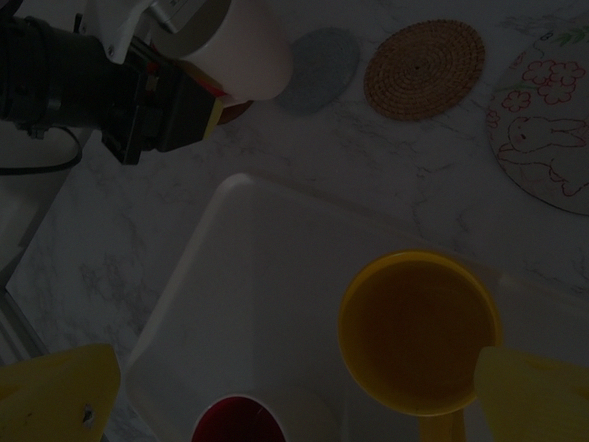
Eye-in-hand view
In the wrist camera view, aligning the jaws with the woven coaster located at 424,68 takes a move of 5 inches right and 3 inches up.
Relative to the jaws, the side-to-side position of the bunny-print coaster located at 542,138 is 7 inches right.
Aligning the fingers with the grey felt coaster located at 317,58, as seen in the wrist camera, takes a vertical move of 3 inches up.
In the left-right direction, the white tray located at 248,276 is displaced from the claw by 2 inches left.
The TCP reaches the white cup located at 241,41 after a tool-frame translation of 2 inches left, 3 inches up and 9 inches forward.
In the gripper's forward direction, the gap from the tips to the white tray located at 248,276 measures 9 inches.
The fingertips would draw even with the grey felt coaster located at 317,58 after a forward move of 15 inches.
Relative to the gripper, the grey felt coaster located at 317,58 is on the right.
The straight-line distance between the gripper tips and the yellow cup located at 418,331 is 8 inches.
